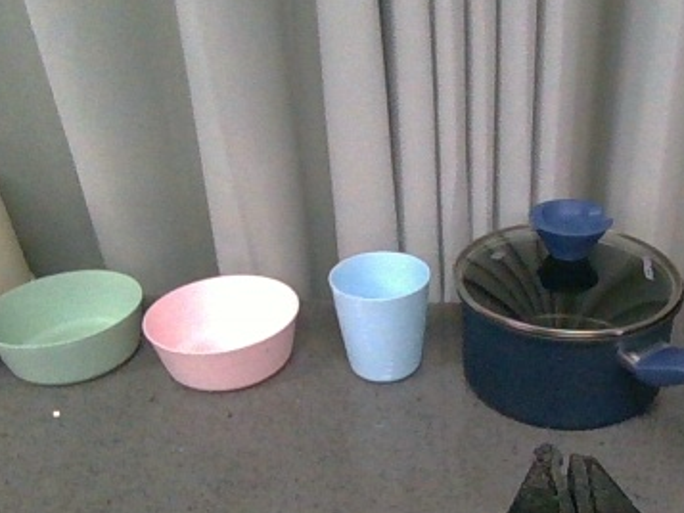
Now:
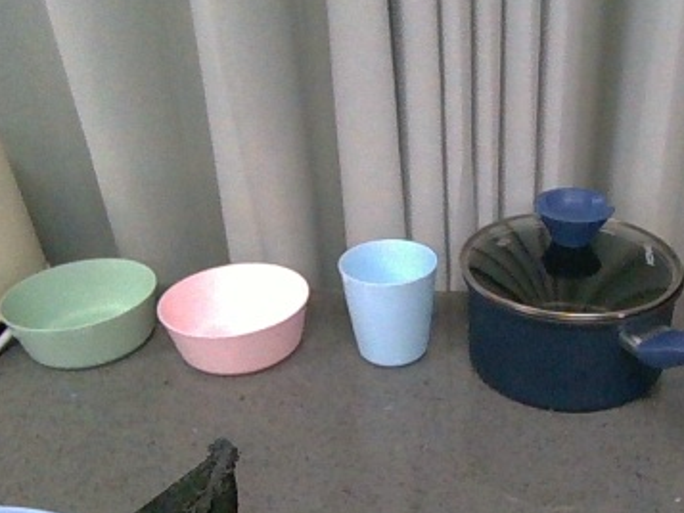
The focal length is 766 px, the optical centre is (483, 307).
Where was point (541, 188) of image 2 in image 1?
[537, 198]
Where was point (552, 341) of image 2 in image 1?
[548, 358]
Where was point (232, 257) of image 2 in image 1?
[221, 268]
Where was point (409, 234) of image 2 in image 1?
[401, 244]
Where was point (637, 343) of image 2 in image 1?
[635, 361]
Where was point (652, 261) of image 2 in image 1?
[651, 275]
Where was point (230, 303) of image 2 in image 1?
[218, 317]
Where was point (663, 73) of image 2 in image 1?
[662, 81]
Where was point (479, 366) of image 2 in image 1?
[474, 382]
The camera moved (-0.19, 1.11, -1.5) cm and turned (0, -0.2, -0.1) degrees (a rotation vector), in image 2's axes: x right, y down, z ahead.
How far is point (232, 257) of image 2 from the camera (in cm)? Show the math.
Match in image 1: (221, 268)
Lens distortion: small
With the camera's turn undone = (221, 268) rotated by (0, 0.2, 0.1) degrees = (224, 268)
Disparity in y = 268 - 257 = 11 px
Pixels from centre = 268 - 307 = -39 px
Depth = (focal length * move down - pixels from centre * move ahead) / disparity = (766 * 1.11 - (-39) * (-1.5)) / 11 = (850.26 - 58.5) / 11 = 791.76 / 11 = 72.0 cm
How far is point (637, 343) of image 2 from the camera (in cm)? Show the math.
Match in image 1: (635, 361)
Lens distortion: small
With the camera's turn undone = (635, 361) rotated by (0, 0.2, 0.1) degrees = (638, 361)
Disparity in y = 361 - 343 = 18 px
Pixels from centre = 361 - 307 = 54 px
Depth = (focal length * move down - pixels from centre * move ahead) / disparity = (766 * 1.11 - 54 * (-1.5)) / 18 = (850.26 - (-81)) / 18 = 931.26 / 18 = 51.7 cm
